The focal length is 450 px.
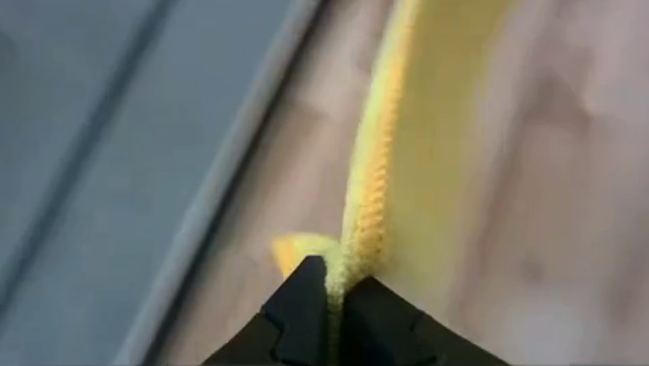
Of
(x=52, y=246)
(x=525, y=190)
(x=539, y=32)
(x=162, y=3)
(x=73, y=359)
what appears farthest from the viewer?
(x=162, y=3)

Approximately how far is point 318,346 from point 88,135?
1.836 m

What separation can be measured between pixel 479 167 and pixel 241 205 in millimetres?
236

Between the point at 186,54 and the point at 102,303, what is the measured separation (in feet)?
3.118

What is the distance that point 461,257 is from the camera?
0.401 metres

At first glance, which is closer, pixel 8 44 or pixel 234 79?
pixel 234 79

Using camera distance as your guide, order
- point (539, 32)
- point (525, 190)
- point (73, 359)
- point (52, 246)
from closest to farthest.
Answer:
point (525, 190) < point (539, 32) < point (73, 359) < point (52, 246)

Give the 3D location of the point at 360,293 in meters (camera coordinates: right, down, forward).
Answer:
(0.007, 0.021, 0.084)

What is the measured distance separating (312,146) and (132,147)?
1309mm

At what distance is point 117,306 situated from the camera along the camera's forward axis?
1385 millimetres

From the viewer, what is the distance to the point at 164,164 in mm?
1522

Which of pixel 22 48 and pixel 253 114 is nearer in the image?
pixel 253 114

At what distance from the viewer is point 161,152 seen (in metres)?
1.541

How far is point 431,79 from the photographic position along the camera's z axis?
153 mm

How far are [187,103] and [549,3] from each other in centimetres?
133.6

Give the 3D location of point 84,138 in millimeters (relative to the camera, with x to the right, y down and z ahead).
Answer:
(-927, -173, 1647)

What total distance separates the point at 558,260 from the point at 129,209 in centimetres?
141.1

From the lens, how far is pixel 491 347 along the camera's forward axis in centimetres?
37.2

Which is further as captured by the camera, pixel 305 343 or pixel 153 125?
pixel 153 125

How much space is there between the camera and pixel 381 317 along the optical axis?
0.073 metres

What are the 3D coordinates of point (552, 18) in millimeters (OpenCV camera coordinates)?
(222, -161, 459)

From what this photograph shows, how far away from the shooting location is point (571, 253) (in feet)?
1.260

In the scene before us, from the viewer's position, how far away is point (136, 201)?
149.8cm
